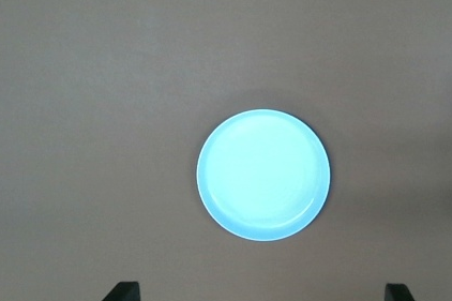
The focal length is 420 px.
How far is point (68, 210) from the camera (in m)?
0.61
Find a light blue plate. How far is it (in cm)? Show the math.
Position in the image: (261, 166)
Edges: (197, 175), (329, 175)
Apparent size = 329 - 197 = 132 px
Real size ~ 18.5 cm
Depth = focal length * real size / apparent size = 420 * 18.5 / 132 = 58.9 cm
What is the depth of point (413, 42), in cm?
57.3
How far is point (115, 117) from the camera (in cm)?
59.2
